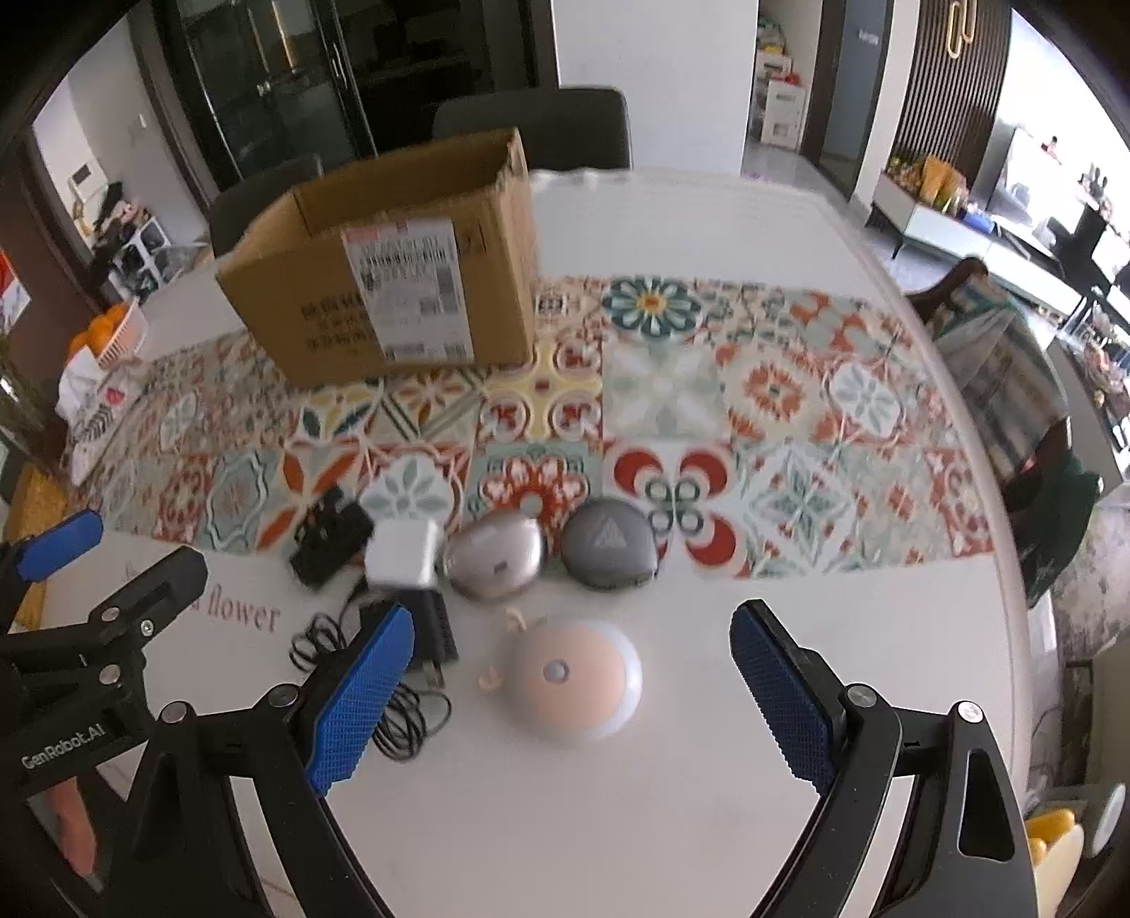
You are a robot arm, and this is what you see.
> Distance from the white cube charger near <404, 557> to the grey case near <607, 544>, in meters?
0.119 meters.
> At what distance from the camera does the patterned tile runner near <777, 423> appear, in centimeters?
30.2 centimeters.
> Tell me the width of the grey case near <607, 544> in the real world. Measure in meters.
0.053 meters.
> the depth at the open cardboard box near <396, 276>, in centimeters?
24.9 centimeters.
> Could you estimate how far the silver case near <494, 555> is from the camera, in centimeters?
23.9 centimeters.
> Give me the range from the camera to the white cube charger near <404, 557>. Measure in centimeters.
24.2 centimeters.
